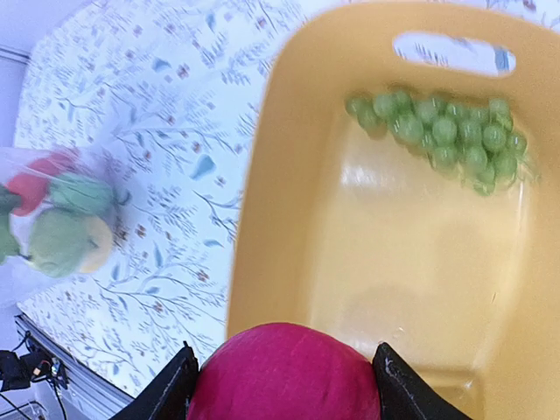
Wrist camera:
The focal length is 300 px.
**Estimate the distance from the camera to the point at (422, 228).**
22.6 cm

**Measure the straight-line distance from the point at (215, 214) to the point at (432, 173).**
20.8 cm

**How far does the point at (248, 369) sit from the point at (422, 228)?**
19.9 cm

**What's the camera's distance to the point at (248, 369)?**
7.4 cm

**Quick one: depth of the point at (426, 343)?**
22.3 cm

